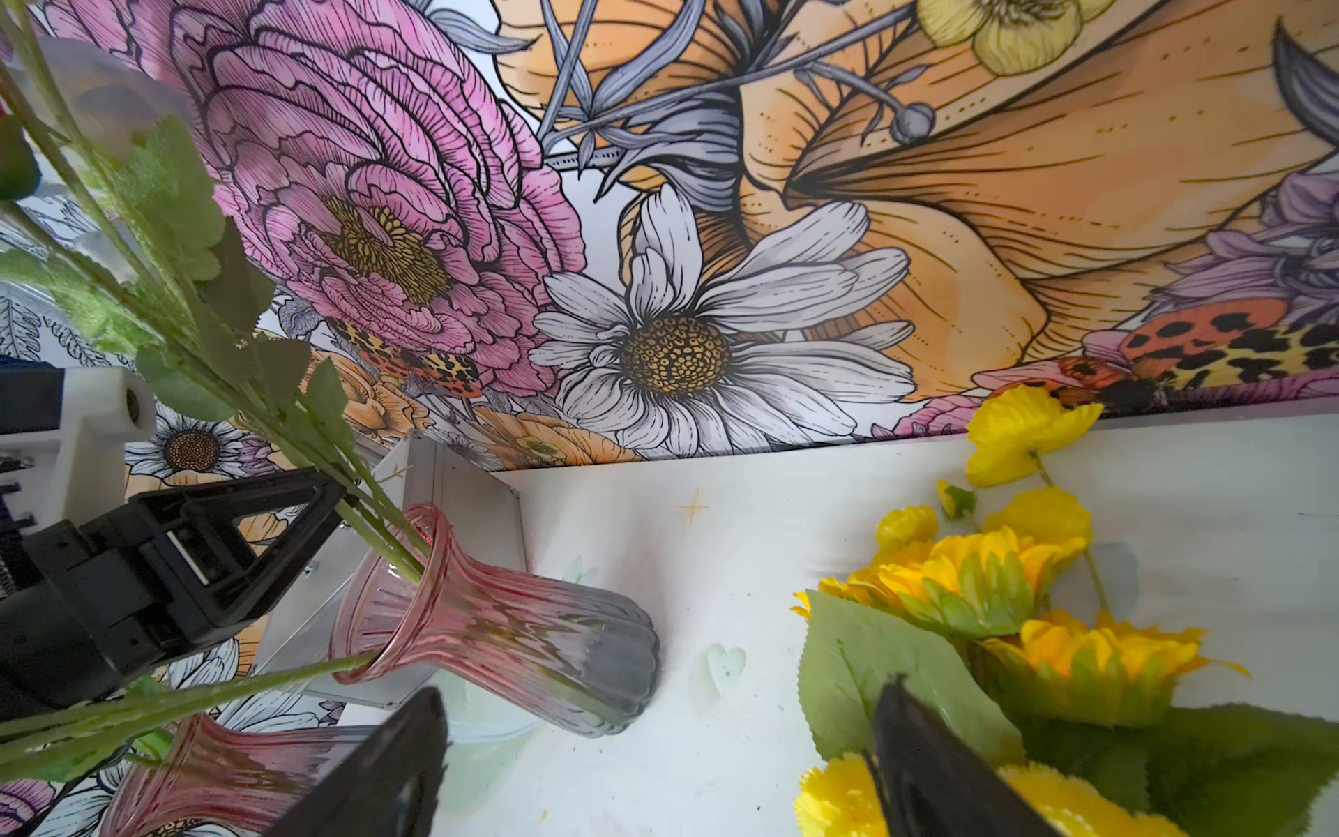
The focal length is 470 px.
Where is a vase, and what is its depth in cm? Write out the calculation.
Location: (555, 643)
Opposite edges: (350, 585), (657, 653)
Apparent span = sqrt((657 - 350)^2 + (653 - 585)^2) = 314 px
True span ≈ 22.5 cm
Depth = focal length * true span / apparent span = 470 * 22.5 / 314 = 33.7 cm
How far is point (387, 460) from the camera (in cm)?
55.4
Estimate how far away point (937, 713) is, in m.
0.22
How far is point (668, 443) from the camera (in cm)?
49.3
